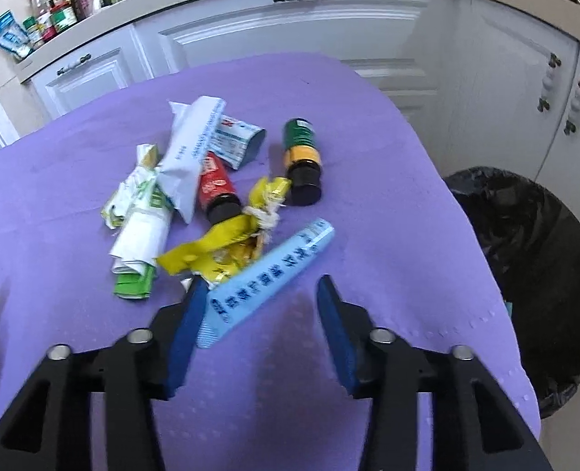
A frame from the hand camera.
[request] Which one is closer to the lens, the point at (62, 313) or the point at (116, 184), in this image?
[reply] The point at (62, 313)
[request] What's the range from the camera to the point at (132, 314) (mm)? No need to be exact. Spell it out.
[reply] One hundred thirty-seven millimetres
[request] What's the distance from my viewpoint to the point at (210, 182) (mm)? No need to be exact. Spell it out.
[reply] One hundred sixty-five millimetres
[request] the depth at the point at (293, 305) (mm)? No need to be exact. Spell it out.
[reply] One hundred thirty-five millimetres
[request] camera to the point at (159, 152) distance pls
In mm, please. No need to be exact. Spell it out.
[reply] Two hundred thirty-one millimetres
[request] depth from camera for the point at (284, 332)
In mm, please. No need to be exact. Spell it out.
[reply] One hundred twenty-seven millimetres
[request] Let me check the distance from the point at (159, 152) to the point at (210, 182). In mm, please. No need to be exact. Spell it out.
[reply] One hundred six millimetres
